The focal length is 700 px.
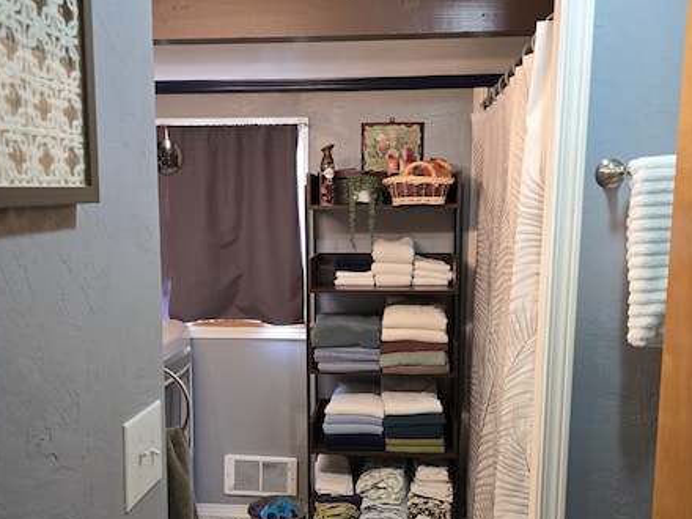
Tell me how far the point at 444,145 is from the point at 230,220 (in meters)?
1.07

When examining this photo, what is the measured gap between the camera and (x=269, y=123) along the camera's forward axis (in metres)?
3.33

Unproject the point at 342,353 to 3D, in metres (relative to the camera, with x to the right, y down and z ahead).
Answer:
(-0.02, 0.40, 3.01)

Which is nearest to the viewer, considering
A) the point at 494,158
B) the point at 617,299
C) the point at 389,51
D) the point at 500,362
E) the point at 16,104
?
the point at 16,104

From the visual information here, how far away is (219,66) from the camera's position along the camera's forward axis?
124 inches

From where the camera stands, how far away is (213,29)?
7.54ft

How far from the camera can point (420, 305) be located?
309 cm

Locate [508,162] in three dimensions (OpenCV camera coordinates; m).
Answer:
(0.46, -0.27, 2.00)

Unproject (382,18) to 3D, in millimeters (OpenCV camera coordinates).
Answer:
(116, -754, 2253)

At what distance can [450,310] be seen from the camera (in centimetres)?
330

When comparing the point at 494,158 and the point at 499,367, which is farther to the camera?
the point at 494,158

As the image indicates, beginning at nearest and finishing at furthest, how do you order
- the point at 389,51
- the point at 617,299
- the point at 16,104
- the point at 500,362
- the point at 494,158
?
the point at 16,104
the point at 617,299
the point at 500,362
the point at 494,158
the point at 389,51

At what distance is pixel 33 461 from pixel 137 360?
0.88 ft

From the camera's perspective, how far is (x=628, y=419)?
1.51m

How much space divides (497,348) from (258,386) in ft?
5.39

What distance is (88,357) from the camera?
0.81 metres

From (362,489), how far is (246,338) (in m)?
0.92

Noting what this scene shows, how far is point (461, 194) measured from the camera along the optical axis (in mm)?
3000

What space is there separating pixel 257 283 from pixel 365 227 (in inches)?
23.5

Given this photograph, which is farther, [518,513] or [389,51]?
[389,51]

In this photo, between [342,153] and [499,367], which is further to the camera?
[342,153]

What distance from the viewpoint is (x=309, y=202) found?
3051mm

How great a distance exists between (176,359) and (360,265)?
3.07ft
